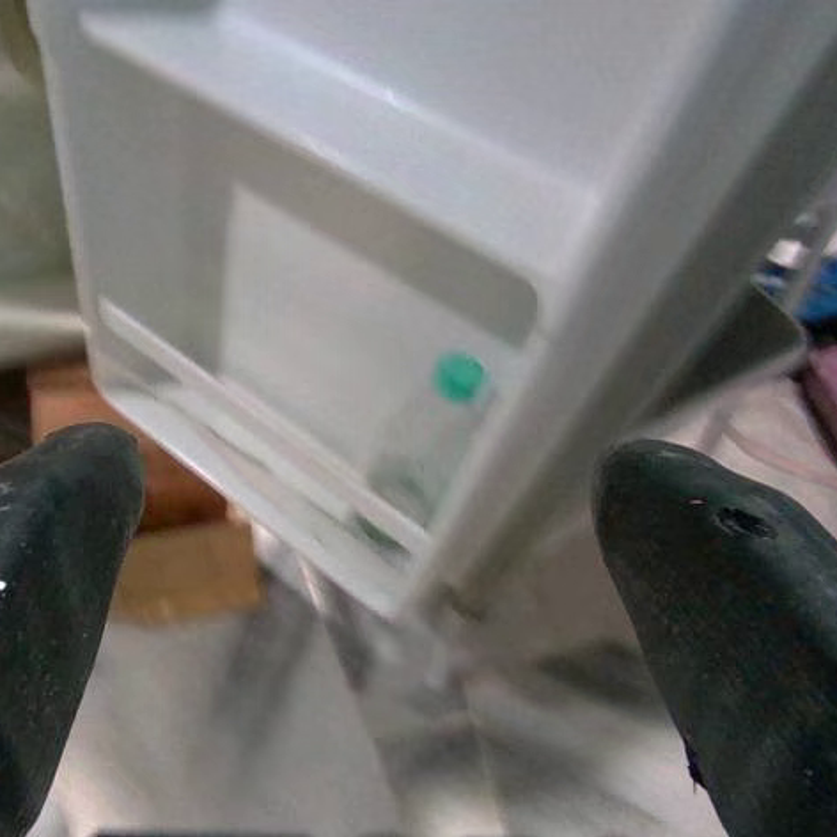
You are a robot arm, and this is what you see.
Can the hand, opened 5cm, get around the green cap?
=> yes
